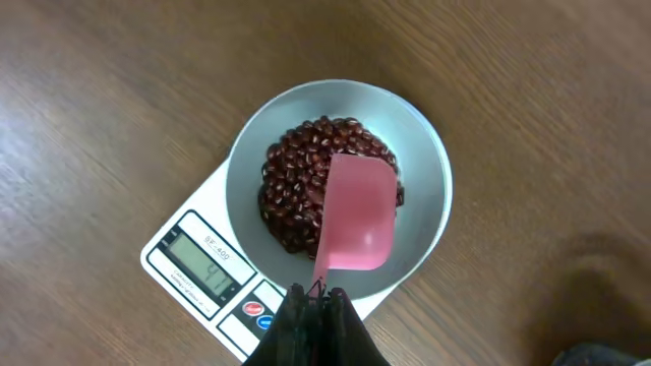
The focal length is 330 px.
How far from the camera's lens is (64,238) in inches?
10.20

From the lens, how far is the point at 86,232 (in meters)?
0.259

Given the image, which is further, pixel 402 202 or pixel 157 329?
pixel 157 329

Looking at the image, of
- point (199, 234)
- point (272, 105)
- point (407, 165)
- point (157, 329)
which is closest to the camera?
point (272, 105)

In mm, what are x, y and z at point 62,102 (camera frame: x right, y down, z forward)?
(-205, -64, 258)

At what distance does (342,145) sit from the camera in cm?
21.3

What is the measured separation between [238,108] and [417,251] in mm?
172

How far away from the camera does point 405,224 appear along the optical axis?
20.8 centimetres

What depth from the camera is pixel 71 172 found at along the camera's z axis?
25.9 centimetres

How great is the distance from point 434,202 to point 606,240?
0.633ft

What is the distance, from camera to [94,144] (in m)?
0.259

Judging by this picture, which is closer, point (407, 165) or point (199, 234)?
point (407, 165)

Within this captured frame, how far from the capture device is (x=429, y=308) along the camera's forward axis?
265mm

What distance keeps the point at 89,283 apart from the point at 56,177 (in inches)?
3.45

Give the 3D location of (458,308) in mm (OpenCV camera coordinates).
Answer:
(110, 102, 266)

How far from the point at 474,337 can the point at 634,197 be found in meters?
0.175

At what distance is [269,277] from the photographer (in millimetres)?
177
